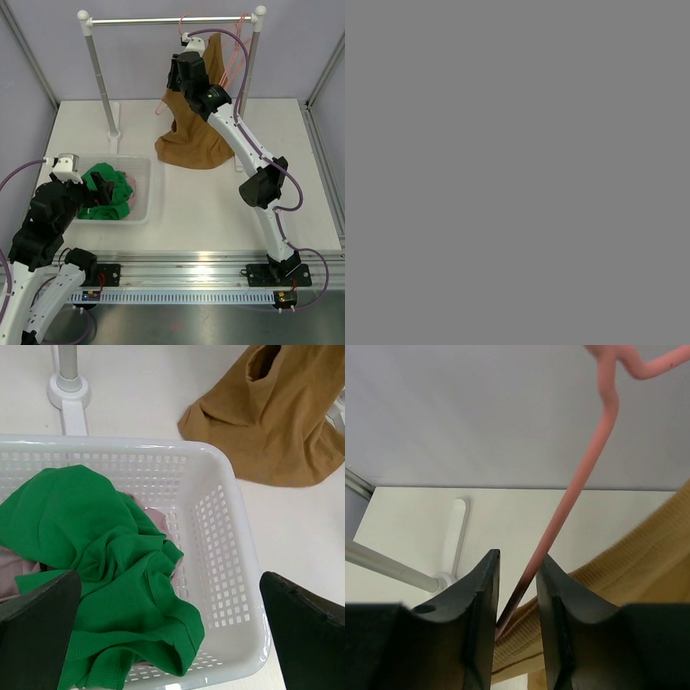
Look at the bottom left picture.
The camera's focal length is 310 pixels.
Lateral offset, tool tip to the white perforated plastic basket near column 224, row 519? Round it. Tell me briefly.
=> Maybe 6 centimeters right.
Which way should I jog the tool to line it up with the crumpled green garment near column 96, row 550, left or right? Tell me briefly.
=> Left for the crumpled green garment near column 96, row 550.
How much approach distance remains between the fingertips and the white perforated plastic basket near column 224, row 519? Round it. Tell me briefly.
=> Still 17 centimeters.
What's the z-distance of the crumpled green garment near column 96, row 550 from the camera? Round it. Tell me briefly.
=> Approximately 29 centimeters.
